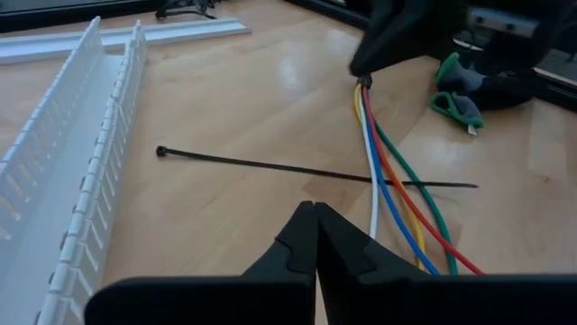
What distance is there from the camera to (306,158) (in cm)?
28.4

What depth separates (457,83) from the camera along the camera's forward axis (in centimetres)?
38.5

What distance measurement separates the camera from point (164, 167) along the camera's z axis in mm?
244

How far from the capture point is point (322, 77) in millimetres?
420

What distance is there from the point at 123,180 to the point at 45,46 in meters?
0.262

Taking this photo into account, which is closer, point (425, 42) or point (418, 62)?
point (425, 42)

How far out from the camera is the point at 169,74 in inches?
14.03

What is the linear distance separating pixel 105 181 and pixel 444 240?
0.820 ft

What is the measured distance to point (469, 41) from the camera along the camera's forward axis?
55.4 centimetres

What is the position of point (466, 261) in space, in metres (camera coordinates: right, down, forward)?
(0.132, 0.072, 0.217)

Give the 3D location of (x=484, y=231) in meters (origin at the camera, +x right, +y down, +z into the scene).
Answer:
(0.169, 0.058, 0.252)

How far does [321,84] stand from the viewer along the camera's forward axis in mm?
403

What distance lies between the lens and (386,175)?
285mm

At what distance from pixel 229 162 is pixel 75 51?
0.197 meters

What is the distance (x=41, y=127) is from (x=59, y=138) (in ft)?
0.076

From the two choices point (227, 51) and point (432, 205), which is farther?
point (227, 51)

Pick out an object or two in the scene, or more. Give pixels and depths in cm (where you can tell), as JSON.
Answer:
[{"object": "ziptie", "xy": [313, 171], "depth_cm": 27.2}, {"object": "cables", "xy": [374, 147]}]

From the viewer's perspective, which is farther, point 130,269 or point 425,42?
point 425,42
